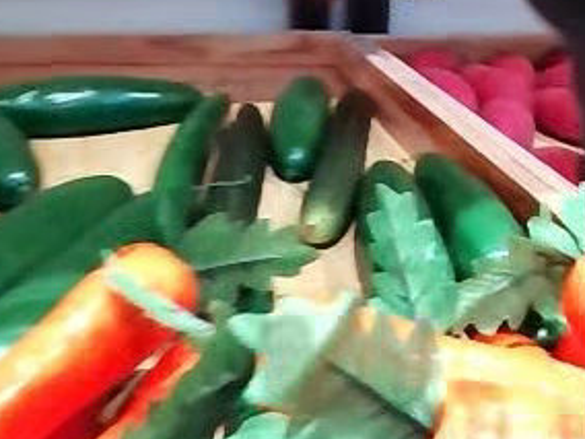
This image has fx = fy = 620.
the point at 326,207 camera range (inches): 13.9
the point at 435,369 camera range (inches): 5.3
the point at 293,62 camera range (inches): 21.4
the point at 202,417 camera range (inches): 6.2
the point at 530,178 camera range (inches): 12.9
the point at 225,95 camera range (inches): 18.3
